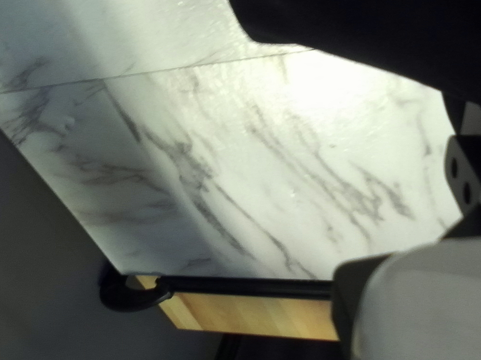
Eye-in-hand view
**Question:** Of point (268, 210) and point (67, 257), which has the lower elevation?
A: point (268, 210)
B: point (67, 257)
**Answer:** A

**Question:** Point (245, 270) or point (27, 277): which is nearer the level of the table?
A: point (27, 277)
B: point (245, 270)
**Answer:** B

